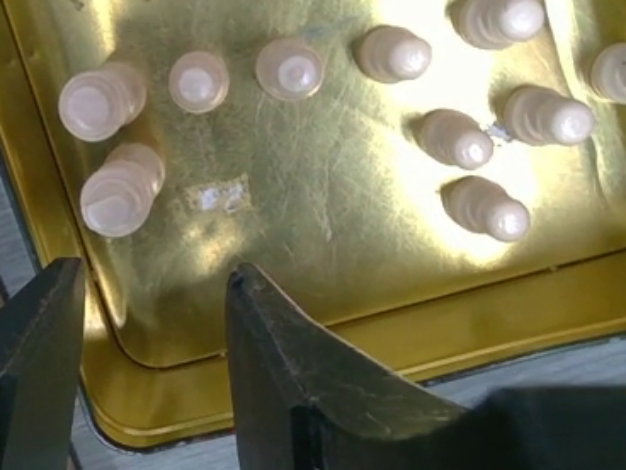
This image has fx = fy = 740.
I'm wondering how far the surface at x=211, y=460 is from the surface at x=215, y=89. Measure in cm. Format: JSON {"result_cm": 13}
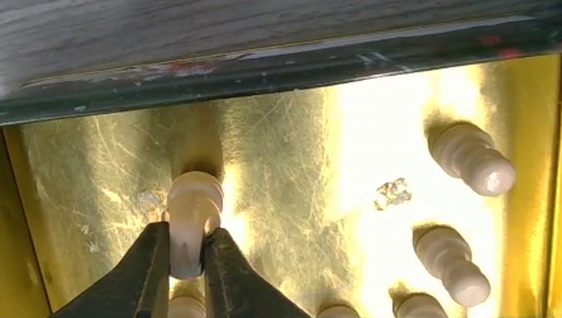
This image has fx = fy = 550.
I'm wondering how far the surface at x=85, y=243 is from the surface at x=90, y=307. Measure in cm. Format: JSON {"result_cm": 10}
